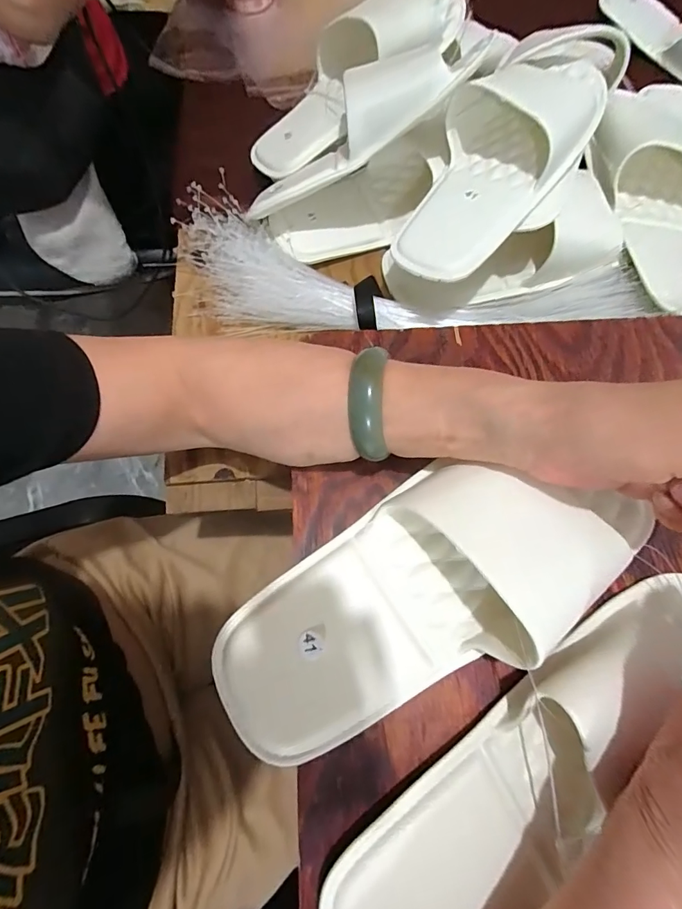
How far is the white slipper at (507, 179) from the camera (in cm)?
36.3
